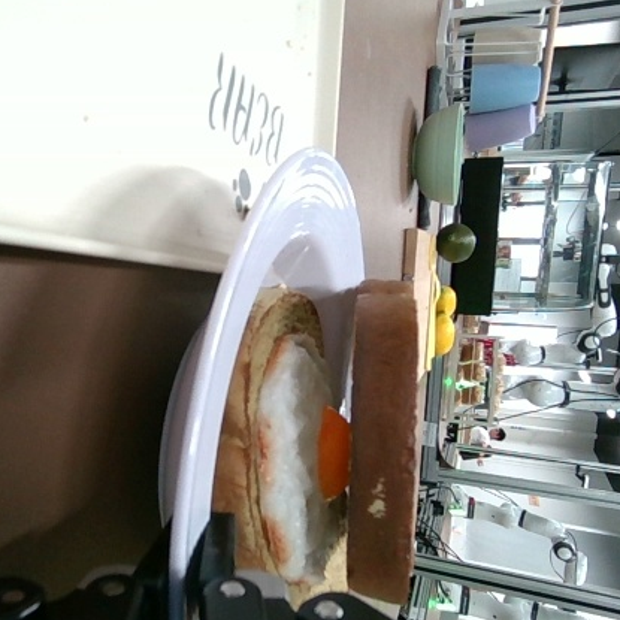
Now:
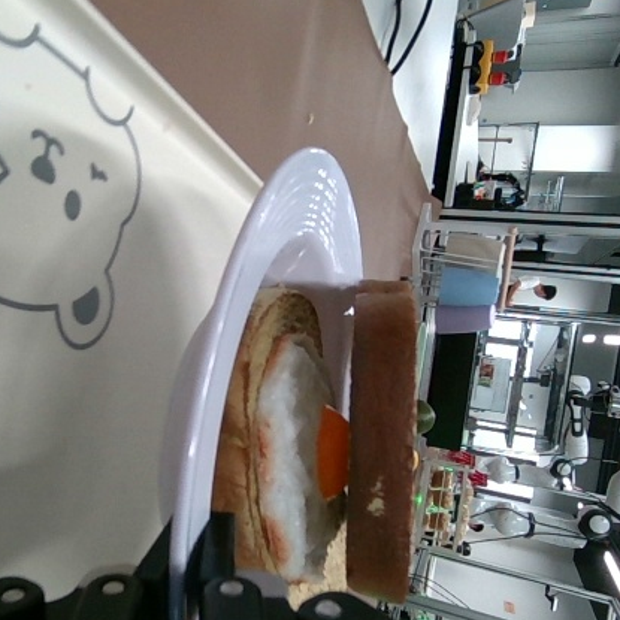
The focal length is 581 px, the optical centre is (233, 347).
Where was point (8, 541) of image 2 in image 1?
out of view
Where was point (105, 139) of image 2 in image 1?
out of view
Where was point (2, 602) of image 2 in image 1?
on the gripper
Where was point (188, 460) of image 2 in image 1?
moved
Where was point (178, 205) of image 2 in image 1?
out of view
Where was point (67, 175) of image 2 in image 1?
out of view
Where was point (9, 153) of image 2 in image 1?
out of view
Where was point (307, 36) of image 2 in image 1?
out of view
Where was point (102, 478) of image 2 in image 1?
out of view
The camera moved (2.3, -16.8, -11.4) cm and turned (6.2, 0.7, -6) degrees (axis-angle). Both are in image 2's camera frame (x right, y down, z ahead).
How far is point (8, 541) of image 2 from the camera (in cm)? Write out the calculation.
Same point in image 1: out of view, so can't triangulate
Estimated depth ≈ 20.1 cm
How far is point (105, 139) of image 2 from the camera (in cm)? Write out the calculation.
Same point in image 1: out of view, so can't triangulate
Estimated depth ≈ 22.1 cm
